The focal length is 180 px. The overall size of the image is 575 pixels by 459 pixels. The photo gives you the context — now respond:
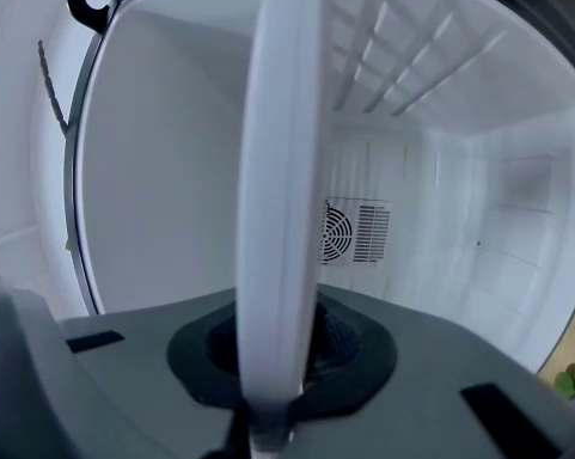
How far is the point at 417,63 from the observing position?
0.082m

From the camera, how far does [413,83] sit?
0.108 m

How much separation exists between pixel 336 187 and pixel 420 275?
22.1 centimetres

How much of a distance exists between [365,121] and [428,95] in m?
0.098

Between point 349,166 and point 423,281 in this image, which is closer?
point 349,166

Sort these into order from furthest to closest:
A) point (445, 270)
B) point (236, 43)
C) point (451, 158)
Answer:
1. point (445, 270)
2. point (451, 158)
3. point (236, 43)

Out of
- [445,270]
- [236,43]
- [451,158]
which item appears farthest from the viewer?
[445,270]

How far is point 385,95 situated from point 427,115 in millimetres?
83

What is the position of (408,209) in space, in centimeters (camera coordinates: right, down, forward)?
(18.8, -2.5, 25.0)

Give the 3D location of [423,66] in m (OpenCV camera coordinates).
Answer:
(0.107, -0.119, 0.082)

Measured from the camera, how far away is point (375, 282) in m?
0.290

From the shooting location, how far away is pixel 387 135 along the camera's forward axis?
0.724 ft

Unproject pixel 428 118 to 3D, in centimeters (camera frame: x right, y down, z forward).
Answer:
(19.5, -14.2, 17.8)

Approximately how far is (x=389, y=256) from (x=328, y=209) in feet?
0.425

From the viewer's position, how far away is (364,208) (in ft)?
0.841

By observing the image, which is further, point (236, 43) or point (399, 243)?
point (399, 243)

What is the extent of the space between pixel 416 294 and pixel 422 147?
257 mm

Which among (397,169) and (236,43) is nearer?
(236,43)

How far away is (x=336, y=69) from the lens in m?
0.111

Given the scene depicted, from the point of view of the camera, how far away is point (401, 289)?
0.291 metres

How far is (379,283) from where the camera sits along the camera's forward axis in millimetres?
290

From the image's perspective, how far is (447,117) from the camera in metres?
0.159

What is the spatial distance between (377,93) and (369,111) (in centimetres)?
5.0
